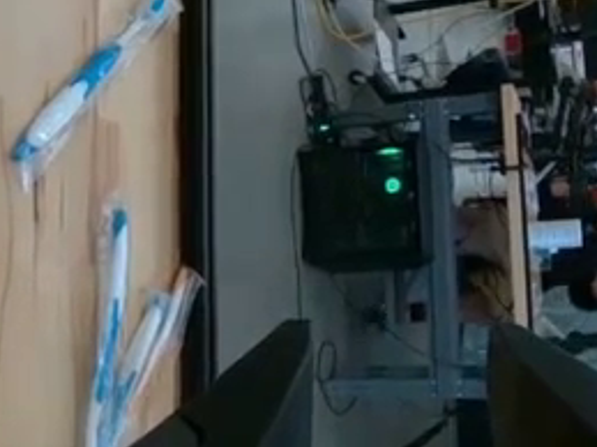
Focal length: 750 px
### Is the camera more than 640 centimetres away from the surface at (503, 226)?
no

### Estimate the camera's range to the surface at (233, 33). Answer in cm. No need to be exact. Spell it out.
two hundred sixty-eight centimetres

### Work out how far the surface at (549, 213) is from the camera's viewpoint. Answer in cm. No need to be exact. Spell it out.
three hundred twenty-five centimetres

